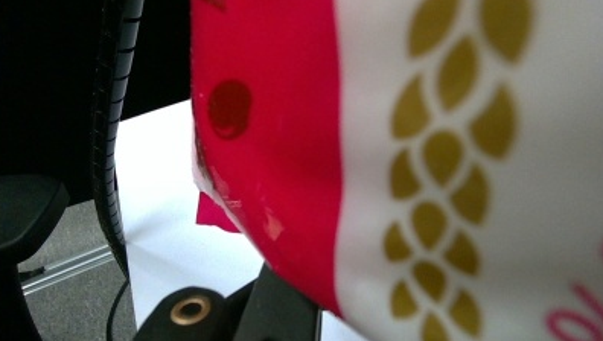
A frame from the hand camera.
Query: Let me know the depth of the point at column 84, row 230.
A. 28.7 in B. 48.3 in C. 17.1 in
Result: B
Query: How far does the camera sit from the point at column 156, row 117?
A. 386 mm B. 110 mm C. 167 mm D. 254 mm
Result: A
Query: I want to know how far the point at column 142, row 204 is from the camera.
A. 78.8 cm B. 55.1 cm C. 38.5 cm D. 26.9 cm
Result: D
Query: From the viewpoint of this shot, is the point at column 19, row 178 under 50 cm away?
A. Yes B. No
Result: A
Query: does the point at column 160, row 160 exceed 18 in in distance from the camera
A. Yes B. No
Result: B
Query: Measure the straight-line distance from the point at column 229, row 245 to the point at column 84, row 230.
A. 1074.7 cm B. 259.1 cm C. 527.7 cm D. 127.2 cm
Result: D
